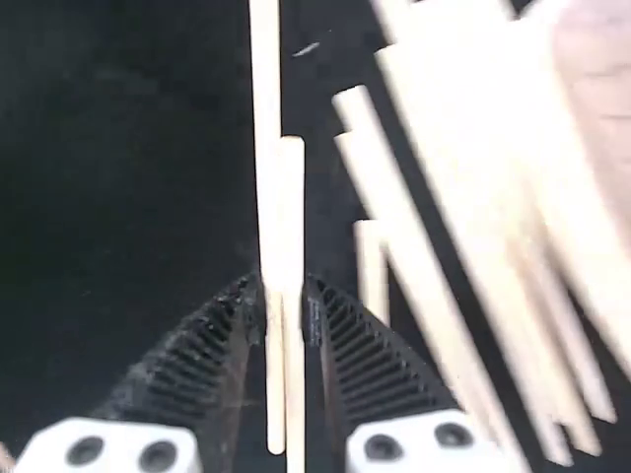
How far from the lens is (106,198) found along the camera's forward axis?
0.168m

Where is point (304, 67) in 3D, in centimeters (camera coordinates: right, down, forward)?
(-0.2, -5.8, 16.1)

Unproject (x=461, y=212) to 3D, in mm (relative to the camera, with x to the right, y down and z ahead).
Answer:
(59, -7, 174)

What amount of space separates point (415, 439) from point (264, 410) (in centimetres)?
12.5

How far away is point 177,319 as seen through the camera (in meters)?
0.179

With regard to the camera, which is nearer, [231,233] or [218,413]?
[218,413]

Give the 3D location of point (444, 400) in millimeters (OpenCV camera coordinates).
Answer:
(26, 33, 87)

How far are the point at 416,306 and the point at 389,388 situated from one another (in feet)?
0.312

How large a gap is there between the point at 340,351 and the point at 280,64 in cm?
10.6

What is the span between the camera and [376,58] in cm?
16.1

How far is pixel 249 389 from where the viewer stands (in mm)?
186

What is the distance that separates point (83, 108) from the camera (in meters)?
0.160

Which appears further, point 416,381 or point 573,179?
point 573,179

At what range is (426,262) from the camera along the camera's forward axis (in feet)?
0.586

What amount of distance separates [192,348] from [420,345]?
115 mm

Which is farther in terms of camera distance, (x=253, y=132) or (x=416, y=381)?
(x=253, y=132)

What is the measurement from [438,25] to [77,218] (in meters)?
0.150

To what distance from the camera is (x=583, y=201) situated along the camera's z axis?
17.4 centimetres

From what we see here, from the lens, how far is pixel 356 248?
6.94 inches

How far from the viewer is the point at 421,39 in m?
0.160

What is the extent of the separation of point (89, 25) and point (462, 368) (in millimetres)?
193
